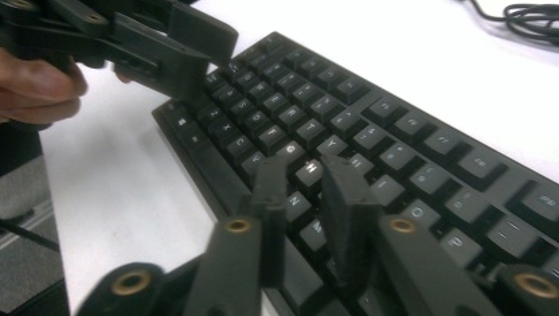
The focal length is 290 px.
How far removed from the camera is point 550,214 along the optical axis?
0.116 meters

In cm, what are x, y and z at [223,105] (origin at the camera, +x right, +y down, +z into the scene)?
(-4.0, -3.8, 21.0)

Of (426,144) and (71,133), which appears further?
(71,133)

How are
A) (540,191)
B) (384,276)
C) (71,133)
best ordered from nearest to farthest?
(384,276) → (540,191) → (71,133)

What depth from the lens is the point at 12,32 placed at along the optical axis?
12.2cm

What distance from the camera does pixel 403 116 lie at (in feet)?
0.542

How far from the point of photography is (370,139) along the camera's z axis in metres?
0.159

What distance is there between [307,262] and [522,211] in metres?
0.093

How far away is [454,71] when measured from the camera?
0.207m

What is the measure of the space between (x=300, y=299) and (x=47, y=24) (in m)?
0.159

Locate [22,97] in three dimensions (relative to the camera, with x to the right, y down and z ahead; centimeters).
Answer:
(-14.4, -3.4, 16.1)

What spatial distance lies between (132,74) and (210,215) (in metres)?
0.091

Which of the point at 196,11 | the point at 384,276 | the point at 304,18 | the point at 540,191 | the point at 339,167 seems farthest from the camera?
the point at 304,18

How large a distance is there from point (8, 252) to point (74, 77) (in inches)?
50.05

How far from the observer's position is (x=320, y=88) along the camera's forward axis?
20.0 cm

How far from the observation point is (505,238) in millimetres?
115

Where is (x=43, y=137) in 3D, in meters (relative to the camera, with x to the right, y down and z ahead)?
(-0.221, -0.019, 0.270)

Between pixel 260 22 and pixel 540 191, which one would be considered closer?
pixel 540 191

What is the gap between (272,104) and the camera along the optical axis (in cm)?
19.6

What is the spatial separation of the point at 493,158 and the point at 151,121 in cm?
24.1

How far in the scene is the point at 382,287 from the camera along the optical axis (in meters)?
0.069

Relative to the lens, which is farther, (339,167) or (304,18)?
(304,18)

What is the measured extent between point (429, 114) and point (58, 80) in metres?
0.195
